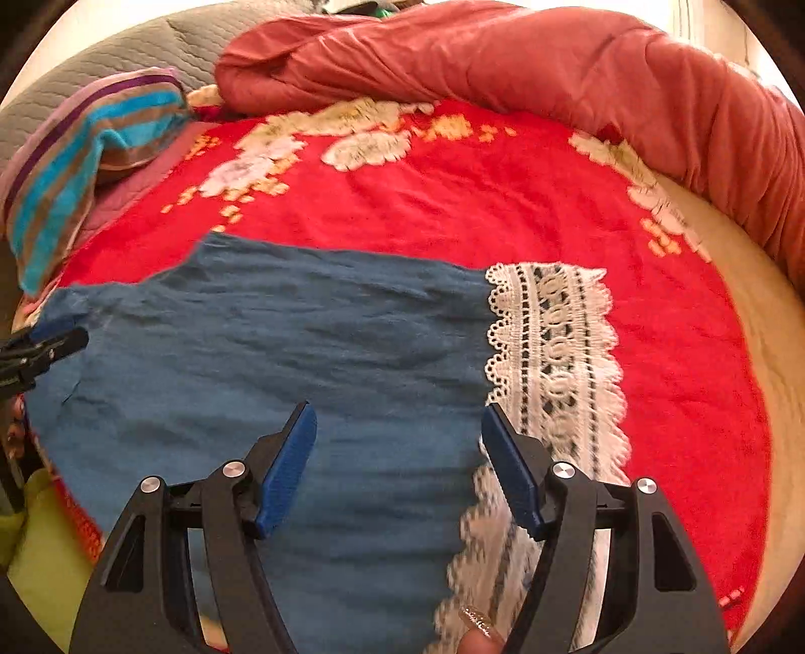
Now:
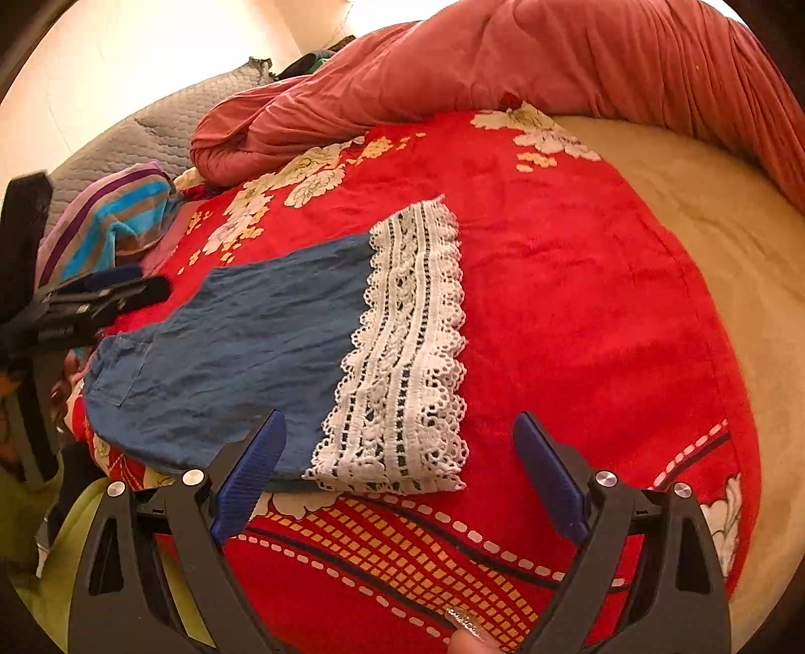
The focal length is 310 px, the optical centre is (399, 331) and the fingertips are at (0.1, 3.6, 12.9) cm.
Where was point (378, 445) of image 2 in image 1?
out of view
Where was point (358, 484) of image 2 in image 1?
out of view
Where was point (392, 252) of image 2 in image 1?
[527, 332]
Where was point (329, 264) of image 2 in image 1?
[413, 307]
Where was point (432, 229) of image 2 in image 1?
[595, 323]
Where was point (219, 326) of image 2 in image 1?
[210, 347]
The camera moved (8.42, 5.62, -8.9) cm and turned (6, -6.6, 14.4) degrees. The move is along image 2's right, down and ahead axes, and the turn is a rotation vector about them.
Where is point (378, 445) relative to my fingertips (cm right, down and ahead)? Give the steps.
Same point in image 1: out of view, so can't triangulate
Depth ≈ 11.6 cm
Right of the camera ≈ -0.8 cm
Down from the camera ≈ 4.5 cm
Offset = (right, down, depth) - fingertips = (-0.8, 4.5, 11.6) - (0.1, 3.6, 12.9) = (-0.9, 0.9, -1.3) cm
Would closing now pinch that exact spot? yes
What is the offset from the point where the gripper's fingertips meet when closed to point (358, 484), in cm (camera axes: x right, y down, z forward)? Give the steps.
Same point in image 1: out of view, so can't triangulate
Depth ≈ 12.0 cm
Right of the camera ≈ -1.7 cm
Down from the camera ≈ 6.5 cm
Offset = (right, down, depth) - fingertips = (-1.7, 6.5, 12.0) - (0.1, 3.6, 12.9) = (-1.8, 2.9, -0.9) cm
Would closing now pinch that exact spot? no
